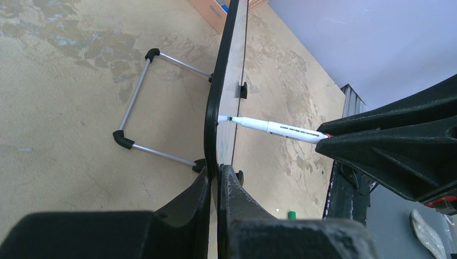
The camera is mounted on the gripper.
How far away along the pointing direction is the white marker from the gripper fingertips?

1.4 inches

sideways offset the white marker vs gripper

2.6 inches to the right

